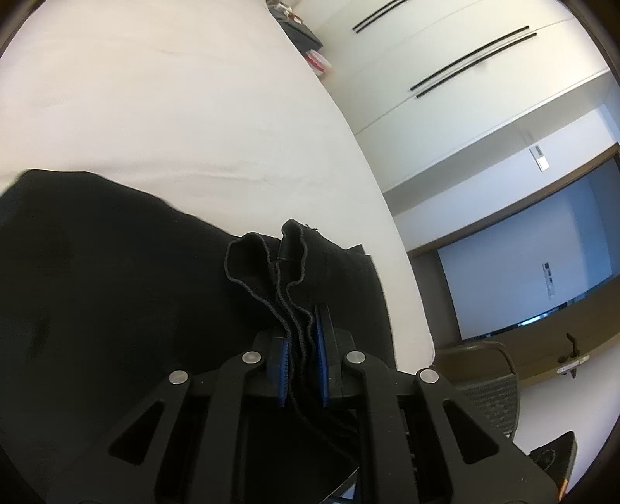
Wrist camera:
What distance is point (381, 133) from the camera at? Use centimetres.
Roughly 121.8 centimeters
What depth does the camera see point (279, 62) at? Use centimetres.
Roughly 46.5 centimeters
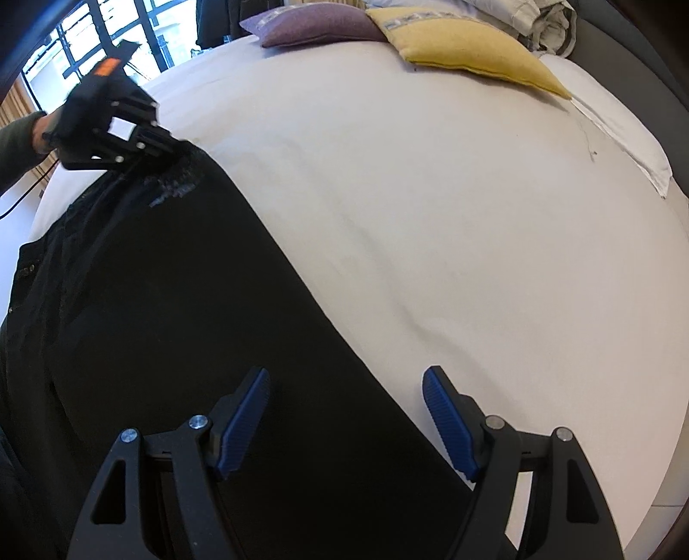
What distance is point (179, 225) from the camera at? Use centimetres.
Roughly 15.8 centimeters
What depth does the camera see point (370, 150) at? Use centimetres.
Roughly 22.0 centimeters
